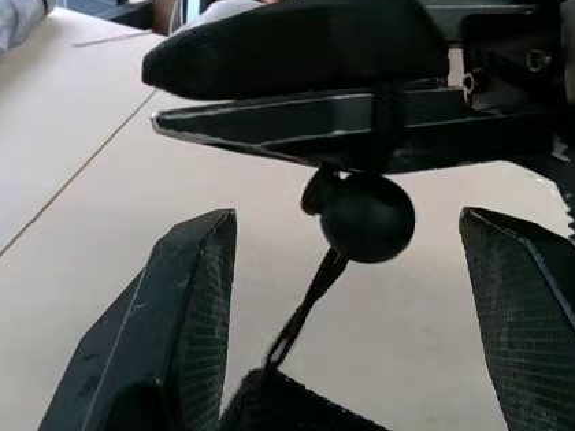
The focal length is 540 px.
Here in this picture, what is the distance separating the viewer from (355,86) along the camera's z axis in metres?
0.098

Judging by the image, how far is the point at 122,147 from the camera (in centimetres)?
39.1

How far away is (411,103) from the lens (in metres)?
0.103

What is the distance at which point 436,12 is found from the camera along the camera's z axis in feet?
0.332

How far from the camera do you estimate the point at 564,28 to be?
0.333 feet

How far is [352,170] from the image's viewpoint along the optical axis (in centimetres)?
10.8

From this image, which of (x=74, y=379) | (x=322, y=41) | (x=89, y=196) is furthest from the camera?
(x=89, y=196)

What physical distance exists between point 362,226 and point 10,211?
278 millimetres

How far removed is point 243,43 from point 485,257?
0.059 m

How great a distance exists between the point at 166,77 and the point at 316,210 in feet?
0.130

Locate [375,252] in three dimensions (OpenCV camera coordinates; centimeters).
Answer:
(1.8, 0.7, 10.9)

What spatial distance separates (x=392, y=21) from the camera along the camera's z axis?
0.097m

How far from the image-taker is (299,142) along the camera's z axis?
0.323 ft

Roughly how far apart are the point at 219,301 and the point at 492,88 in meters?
0.076

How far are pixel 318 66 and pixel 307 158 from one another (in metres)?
0.017

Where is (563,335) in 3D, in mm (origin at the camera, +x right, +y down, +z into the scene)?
(33, 14, 63)

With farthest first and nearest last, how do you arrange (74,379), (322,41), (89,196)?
(89,196)
(322,41)
(74,379)

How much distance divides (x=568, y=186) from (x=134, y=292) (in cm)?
9.1

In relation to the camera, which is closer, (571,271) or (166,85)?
(571,271)

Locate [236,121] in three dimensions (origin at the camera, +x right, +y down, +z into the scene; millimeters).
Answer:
(-9, -17, 96)

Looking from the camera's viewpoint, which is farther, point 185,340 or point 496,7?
point 496,7

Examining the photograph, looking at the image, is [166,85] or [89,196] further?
[89,196]

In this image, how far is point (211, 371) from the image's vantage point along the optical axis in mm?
72
